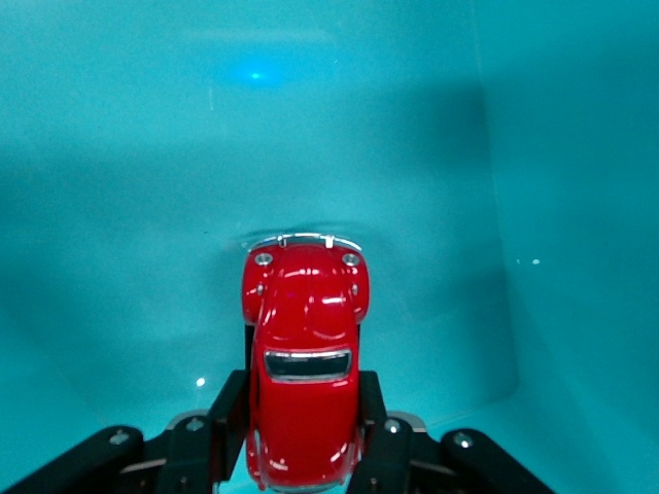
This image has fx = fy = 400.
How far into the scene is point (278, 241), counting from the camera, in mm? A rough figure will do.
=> About 168 millimetres
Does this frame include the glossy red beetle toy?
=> Yes
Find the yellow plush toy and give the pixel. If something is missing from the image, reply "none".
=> none
